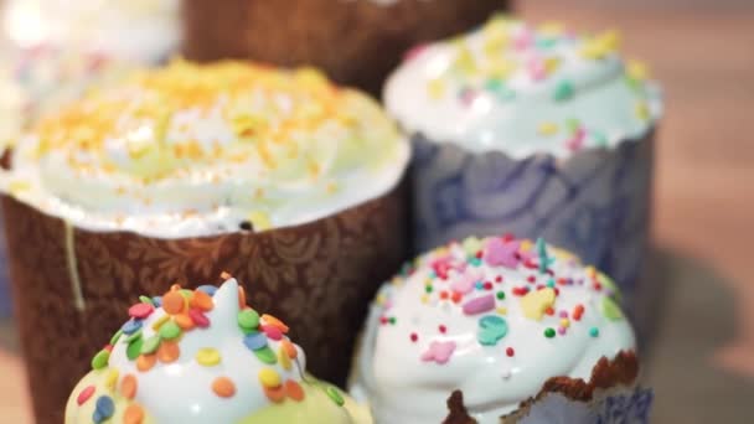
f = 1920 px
Looking through the camera, the glazed cupcake at 531,141 is about 0.52 m away.
The distance of the spot at 5,339 from the cake top at 523,92 is about 0.17 m.
The camera depth at the purple paper wrapper at 541,201 is 0.53 m.
The cake top at 523,92 sits 0.53 m from the camera.
The distance between the lens and the spot at 371,344 is 0.48 m.
The z-distance from the camera to the spot at 512,31 is 0.56 m.
In this image, the spot at 5,339 is behind the spot at 454,319 by roughly 0.12 m.
The distance of the spot at 512,31 from the purple paper wrapper at 541,201 is about 0.06 m.
